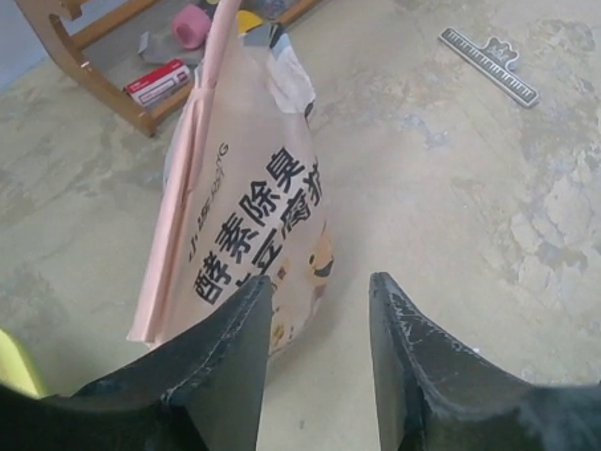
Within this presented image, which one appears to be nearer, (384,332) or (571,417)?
(571,417)

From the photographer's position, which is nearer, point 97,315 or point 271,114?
point 271,114

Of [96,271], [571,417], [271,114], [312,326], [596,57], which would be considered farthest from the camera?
[596,57]

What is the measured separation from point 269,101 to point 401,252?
0.243 meters

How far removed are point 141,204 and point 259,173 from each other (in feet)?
0.900

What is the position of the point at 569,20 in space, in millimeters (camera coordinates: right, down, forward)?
(352, -268, 629)

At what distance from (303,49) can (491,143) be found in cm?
25.9

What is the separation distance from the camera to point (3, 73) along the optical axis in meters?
0.643

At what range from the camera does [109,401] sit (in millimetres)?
64

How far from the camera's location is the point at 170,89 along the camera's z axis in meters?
0.578

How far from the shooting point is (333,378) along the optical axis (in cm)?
44.0

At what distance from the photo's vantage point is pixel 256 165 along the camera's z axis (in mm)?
300

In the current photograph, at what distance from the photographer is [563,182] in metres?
0.513

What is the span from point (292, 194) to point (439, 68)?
37.6 centimetres

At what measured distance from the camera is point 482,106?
56.9 centimetres

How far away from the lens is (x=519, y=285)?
0.464 metres

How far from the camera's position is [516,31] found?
0.625m

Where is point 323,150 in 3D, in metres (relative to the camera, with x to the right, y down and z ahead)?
(0.025, -0.081, 0.556)

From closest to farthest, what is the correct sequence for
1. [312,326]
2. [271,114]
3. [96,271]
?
[271,114] < [312,326] < [96,271]

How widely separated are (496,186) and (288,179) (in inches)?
11.43

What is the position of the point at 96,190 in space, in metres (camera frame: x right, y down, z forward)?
(-0.211, -0.037, 0.554)

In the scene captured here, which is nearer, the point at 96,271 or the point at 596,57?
the point at 96,271

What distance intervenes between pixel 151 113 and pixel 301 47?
0.204 meters
